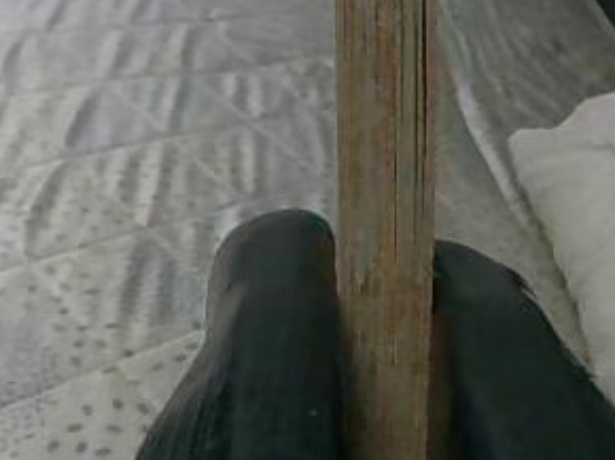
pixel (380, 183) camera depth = 0.077 m
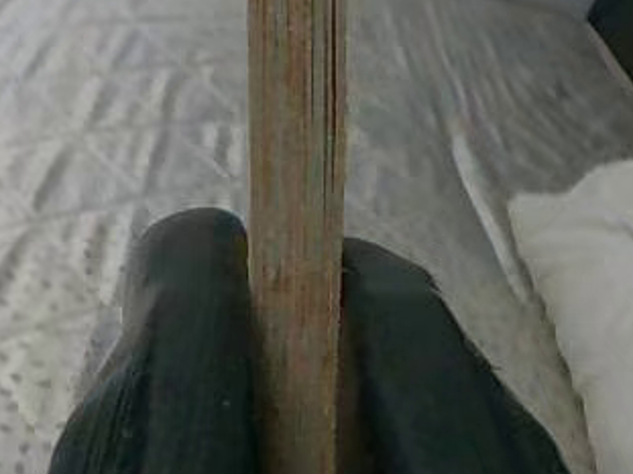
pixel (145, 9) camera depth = 0.966 m
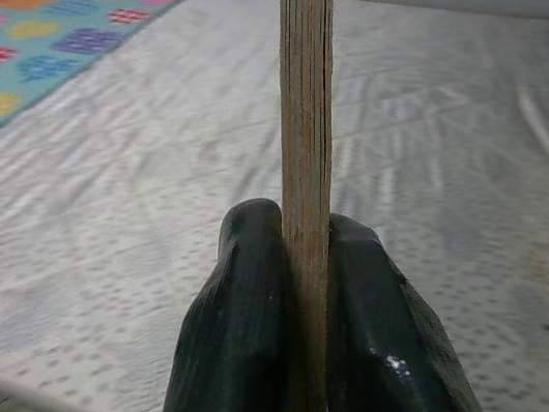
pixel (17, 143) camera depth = 0.696 m
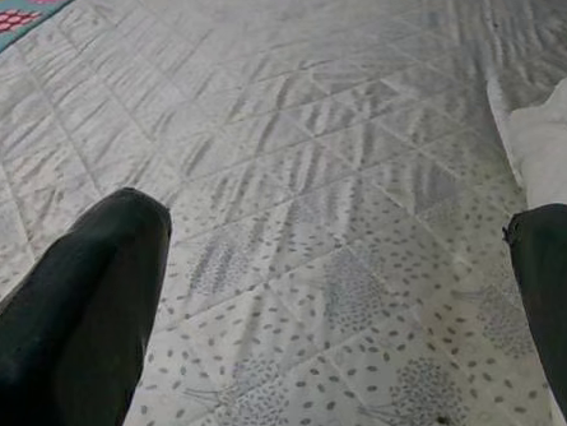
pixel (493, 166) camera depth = 0.675 m
